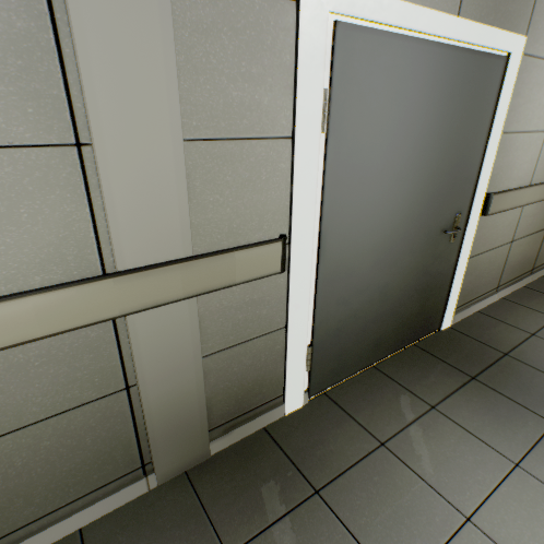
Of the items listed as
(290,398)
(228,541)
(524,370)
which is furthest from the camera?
(524,370)

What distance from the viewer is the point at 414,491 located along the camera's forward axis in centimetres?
175

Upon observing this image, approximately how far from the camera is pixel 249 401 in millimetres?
1981

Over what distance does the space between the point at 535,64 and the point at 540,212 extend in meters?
1.58

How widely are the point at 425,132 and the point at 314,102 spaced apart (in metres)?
0.87

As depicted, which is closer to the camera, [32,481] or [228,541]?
[32,481]

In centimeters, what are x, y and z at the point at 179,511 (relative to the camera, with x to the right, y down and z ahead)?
(-44, 114, 164)

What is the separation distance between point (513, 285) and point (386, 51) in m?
3.19

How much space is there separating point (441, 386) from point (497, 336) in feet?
3.19

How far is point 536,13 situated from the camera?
229 centimetres

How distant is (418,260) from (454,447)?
1187 millimetres

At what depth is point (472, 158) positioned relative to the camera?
2.42 m

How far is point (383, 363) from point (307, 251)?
1356 mm

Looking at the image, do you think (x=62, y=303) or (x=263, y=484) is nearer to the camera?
(x=62, y=303)

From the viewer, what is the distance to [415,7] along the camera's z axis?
1664 millimetres

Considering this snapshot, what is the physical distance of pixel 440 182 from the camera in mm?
2293

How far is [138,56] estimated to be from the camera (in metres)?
1.09

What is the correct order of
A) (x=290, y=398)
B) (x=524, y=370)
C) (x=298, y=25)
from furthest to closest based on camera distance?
(x=524, y=370)
(x=290, y=398)
(x=298, y=25)

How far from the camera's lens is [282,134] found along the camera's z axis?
1512 mm

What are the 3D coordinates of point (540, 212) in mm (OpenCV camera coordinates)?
(2698, -596, 3526)

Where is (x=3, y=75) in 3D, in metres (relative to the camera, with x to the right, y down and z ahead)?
(-0.72, -0.53, 0.95)

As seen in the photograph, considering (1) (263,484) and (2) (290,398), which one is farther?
(2) (290,398)

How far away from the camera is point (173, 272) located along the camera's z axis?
138 cm
